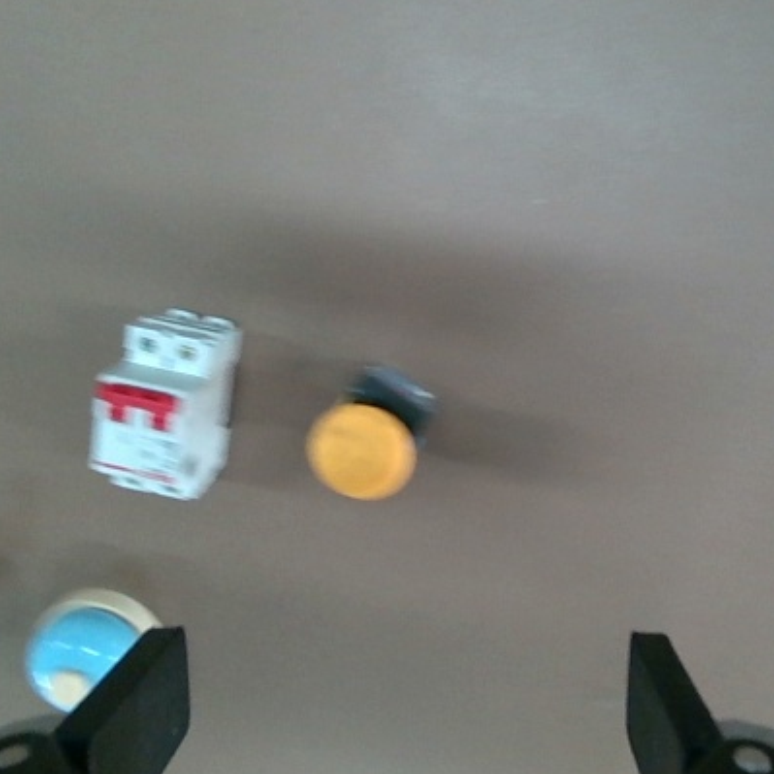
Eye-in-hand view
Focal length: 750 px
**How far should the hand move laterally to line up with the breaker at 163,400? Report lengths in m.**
0.110 meters left.

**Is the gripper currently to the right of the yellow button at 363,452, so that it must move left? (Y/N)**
Y.

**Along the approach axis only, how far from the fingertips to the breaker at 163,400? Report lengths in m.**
Approx. 0.146 meters.

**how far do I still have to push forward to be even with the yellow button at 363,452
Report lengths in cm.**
Approx. 13.8 centimeters.

